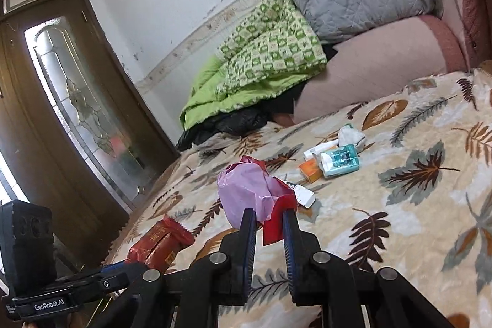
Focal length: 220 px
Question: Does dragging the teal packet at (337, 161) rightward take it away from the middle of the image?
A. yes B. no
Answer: A

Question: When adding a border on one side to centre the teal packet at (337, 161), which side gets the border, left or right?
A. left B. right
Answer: B

